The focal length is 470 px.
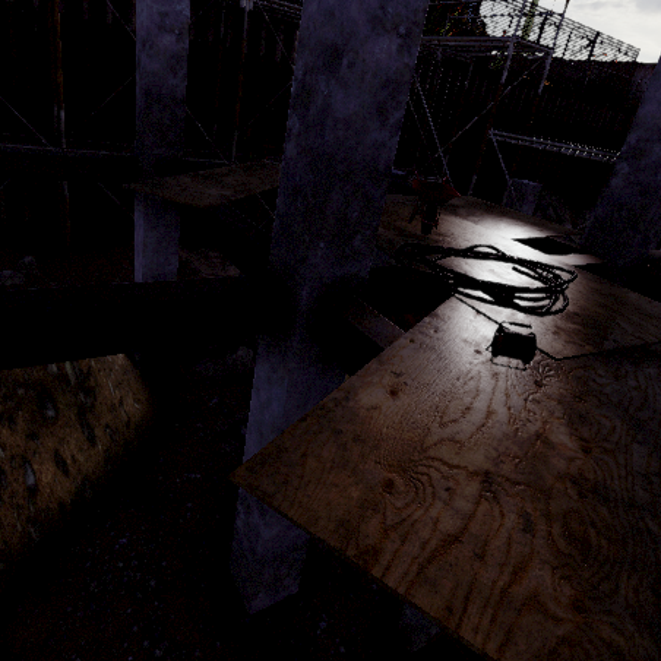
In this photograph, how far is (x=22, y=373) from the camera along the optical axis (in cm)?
556

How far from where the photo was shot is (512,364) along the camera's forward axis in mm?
3153

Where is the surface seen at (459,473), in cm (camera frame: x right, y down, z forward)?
(57, 62, 213)

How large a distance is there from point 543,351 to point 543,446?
1.06 m

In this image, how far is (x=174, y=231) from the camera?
25.8 ft

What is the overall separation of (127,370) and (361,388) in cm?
624

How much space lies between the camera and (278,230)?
3774 mm

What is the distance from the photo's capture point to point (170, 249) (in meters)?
7.98

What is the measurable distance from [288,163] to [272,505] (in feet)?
8.53

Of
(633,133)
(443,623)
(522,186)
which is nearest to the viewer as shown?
(443,623)

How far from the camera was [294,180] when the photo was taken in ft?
11.4

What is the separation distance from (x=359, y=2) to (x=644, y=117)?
4.98m

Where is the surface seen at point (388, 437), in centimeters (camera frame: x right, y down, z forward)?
(27, 50, 225)

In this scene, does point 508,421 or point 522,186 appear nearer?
point 508,421

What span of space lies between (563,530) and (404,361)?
124 cm

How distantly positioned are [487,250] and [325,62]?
325 cm

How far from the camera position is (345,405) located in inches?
95.1

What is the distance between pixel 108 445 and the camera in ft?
22.5

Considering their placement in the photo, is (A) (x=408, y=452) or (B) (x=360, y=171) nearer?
(A) (x=408, y=452)

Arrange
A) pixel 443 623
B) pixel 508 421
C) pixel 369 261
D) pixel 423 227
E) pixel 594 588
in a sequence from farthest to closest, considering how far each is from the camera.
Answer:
pixel 423 227
pixel 369 261
pixel 508 421
pixel 594 588
pixel 443 623

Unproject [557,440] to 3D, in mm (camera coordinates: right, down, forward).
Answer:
(1169, 559, 2486)

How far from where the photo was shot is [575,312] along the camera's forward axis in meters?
4.11

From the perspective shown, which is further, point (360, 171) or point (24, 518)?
point (24, 518)
